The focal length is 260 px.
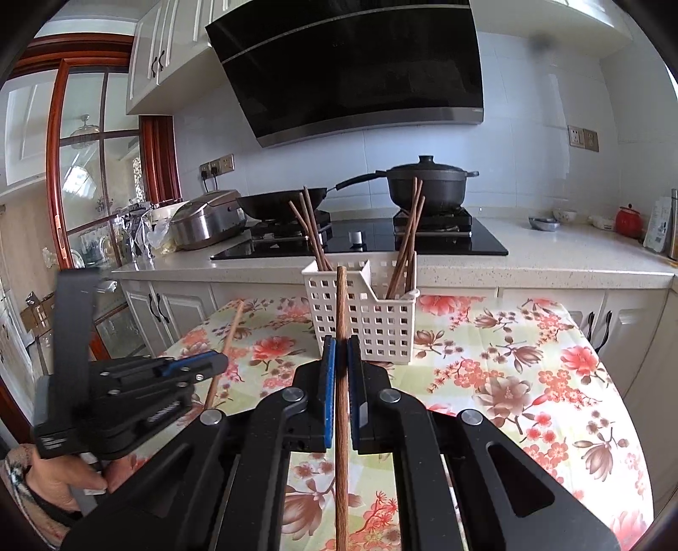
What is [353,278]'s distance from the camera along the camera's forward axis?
1.075ft

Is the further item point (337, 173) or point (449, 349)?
point (337, 173)

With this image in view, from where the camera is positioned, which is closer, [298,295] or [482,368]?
[482,368]

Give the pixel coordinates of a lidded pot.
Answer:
[428,187]

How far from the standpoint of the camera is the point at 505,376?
0.966ft

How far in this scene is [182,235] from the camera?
0.94m

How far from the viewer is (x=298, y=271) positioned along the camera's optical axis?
551mm

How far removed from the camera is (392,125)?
2.886 feet

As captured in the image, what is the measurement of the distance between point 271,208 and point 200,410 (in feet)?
1.94

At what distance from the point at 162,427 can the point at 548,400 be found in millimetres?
394

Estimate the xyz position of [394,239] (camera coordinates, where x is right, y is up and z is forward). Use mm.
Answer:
(138, 105, 660)

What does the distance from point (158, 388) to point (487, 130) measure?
1136 millimetres

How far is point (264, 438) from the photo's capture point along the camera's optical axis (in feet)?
0.20

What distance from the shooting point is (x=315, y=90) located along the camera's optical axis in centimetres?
75.6

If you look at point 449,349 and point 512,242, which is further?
point 512,242

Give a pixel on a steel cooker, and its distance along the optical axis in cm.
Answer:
(208, 221), 93.8 cm

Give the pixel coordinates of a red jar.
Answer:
(628, 221)

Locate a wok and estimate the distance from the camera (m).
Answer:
(280, 201), 0.720 m

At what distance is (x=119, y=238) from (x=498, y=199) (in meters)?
1.84

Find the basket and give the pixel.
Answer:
(382, 322)

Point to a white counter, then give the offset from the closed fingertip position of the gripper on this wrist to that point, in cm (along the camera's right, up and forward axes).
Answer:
(551, 263), offset (42.2, 7.1, 27.0)

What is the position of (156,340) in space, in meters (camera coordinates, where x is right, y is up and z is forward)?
(-0.887, -0.290, 1.013)

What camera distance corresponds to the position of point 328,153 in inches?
39.92
